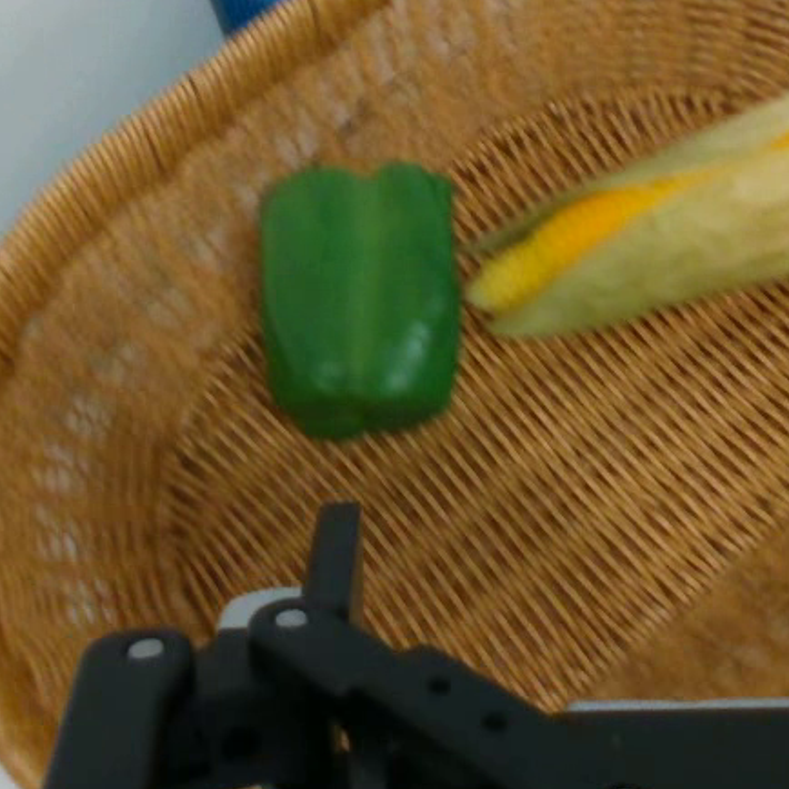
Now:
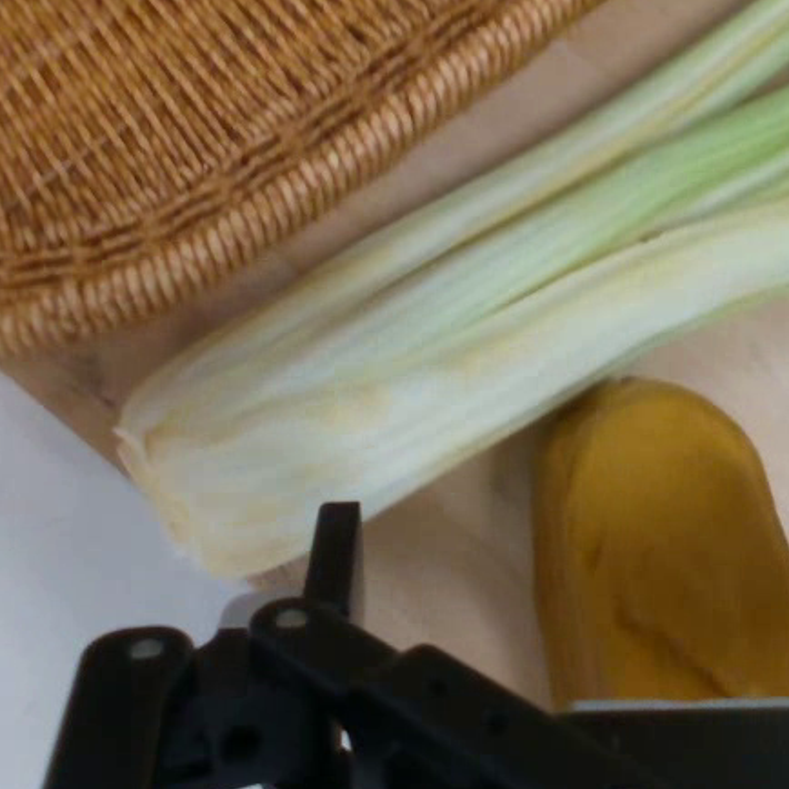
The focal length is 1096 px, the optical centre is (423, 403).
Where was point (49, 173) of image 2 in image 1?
hidden
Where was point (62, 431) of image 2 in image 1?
out of view
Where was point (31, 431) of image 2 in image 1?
out of view
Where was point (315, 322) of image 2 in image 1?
out of view
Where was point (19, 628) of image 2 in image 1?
out of view
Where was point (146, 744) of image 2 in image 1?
on the gripper
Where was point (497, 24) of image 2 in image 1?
out of view
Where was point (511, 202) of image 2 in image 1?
out of view
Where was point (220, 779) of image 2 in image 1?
on the gripper
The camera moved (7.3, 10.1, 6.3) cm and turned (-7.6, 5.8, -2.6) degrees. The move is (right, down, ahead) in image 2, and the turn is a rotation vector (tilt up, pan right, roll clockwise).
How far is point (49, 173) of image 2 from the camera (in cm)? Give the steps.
Match in image 1: hidden, so can't triangulate
Estimated depth ≈ 28.0 cm
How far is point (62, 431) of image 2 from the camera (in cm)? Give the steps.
Match in image 1: out of view, so can't triangulate
Estimated depth ≈ 26.9 cm
